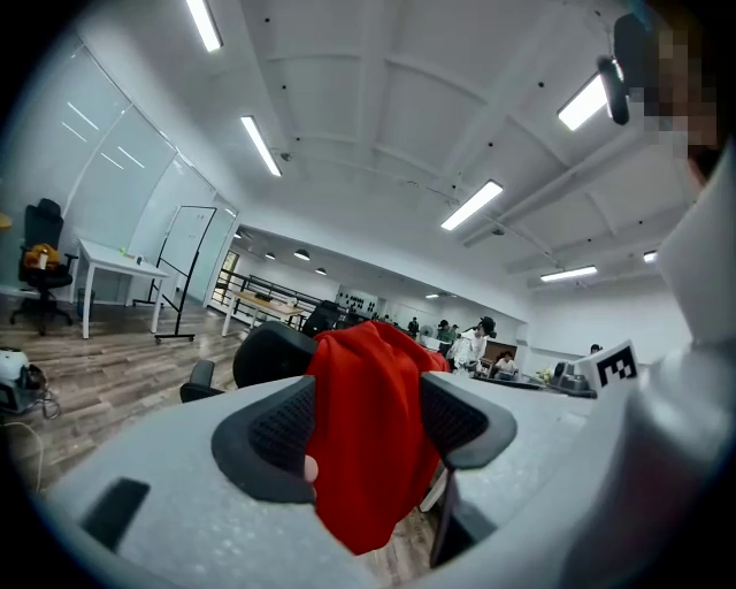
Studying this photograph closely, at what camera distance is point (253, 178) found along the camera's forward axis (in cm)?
332.1

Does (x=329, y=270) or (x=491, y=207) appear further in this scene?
(x=329, y=270)

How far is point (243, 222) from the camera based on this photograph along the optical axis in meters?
3.645

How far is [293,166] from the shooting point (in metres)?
3.187

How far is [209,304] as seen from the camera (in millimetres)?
3775

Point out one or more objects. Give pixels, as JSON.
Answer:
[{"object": "red cloth", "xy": [363, 391]}]

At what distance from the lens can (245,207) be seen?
3.541 meters

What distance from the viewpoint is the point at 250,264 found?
5979 millimetres

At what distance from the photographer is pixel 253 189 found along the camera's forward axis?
3509 millimetres

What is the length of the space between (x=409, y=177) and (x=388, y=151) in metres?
0.702

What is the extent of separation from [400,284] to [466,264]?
2107mm

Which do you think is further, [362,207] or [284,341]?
[362,207]

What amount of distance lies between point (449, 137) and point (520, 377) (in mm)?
5973

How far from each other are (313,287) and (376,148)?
15.838ft

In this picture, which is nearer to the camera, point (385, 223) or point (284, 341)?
point (284, 341)

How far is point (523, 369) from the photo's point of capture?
3.959m

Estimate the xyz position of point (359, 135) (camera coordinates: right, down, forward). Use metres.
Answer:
(-0.154, -2.649, 2.346)

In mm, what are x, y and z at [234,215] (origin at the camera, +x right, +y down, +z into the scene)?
(-3210, -1816, 3345)
